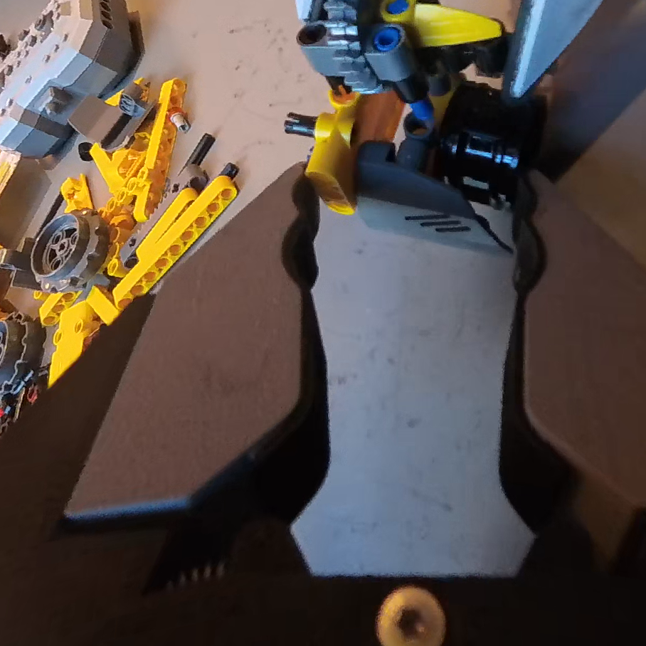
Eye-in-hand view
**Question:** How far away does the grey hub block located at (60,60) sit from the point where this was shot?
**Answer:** 30 cm

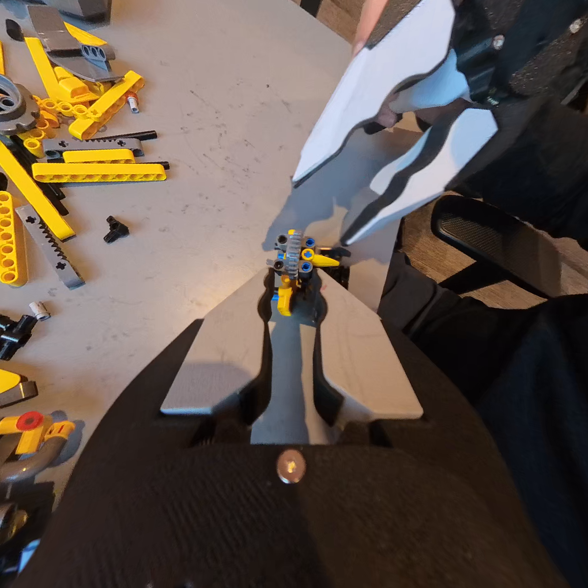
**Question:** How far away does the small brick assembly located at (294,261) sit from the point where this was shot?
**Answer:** 14 cm

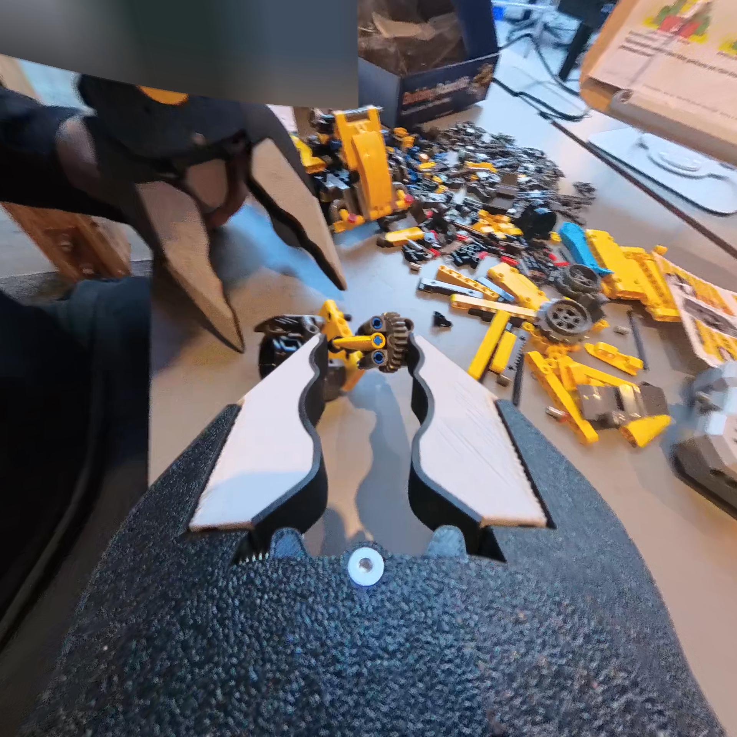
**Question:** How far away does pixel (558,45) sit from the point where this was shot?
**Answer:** 353 cm

